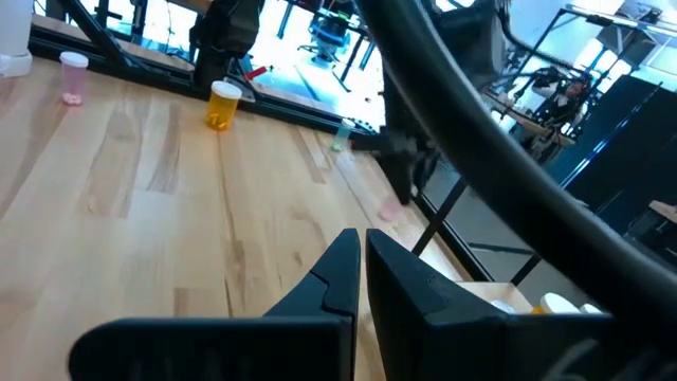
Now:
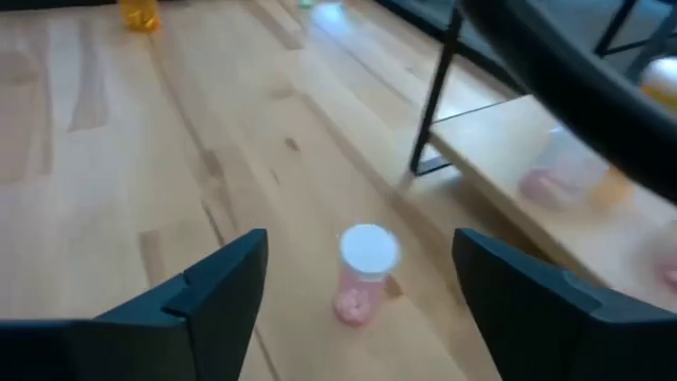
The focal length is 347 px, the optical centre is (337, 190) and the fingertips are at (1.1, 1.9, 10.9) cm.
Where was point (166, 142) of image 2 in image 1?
[210, 223]
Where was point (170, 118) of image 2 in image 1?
[218, 205]
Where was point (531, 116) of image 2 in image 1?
[482, 292]
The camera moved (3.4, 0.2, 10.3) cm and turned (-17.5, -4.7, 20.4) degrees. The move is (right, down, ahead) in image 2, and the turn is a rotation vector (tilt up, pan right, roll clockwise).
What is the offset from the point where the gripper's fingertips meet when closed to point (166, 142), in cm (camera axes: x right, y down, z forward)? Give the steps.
In image 1: (210, 223)
Lens distortion: small
With the camera's turn undone = (210, 223) rotated by (17.5, 4.7, -20.4) degrees = (241, 155)
Shift in x = 241 - 166 = 75 px
Pixels from centre = 241 - 337 = -96 px
Depth = (focal length * move right - pixels from centre * move ahead) / shift = (347 * 3.4 - (-96) * 10.3) / 75 = (1179.8 - (-988.8)) / 75 = 2168.6 / 75 = 28.9 cm
Right of the camera = (x - centre x) * depth / focal length = (166 - 337) * 28.9 / 347 = -14.2 cm
Down from the camera = (y - centre y) * depth / focal length = (142 - 190) * 28.9 / 347 = -4.0 cm
From the fingertips = (right, down, depth) - fingertips = (-14.2, -4.0, 28.9) - (1.1, 1.9, 10.9) = (-15.3, -5.9, 18.0) cm
If I closed now, would that point be between the fingertips? no
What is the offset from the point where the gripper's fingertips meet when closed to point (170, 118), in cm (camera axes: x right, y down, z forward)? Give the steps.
In image 1: (218, 205)
Lens distortion: small
With the camera's turn undone = (218, 205) rotated by (17.5, 4.7, -20.4) degrees = (241, 136)
Shift in x = 241 - 170 = 71 px
Pixels from centre = 241 - 337 = -96 px
Depth = (focal length * move right - pixels from centre * move ahead) / shift = (347 * 3.4 - (-96) * 10.3) / 71 = (1179.8 - (-988.8)) / 71 = 2168.6 / 71 = 30.5 cm
Right of the camera ~ -14.8 cm
Down from the camera ~ -6.5 cm
From the fingertips = (right, down, depth) - fingertips = (-14.8, -6.5, 30.5) - (1.1, 1.9, 10.9) = (-15.9, -8.4, 19.6) cm
If I closed now, would that point be between the fingertips? no
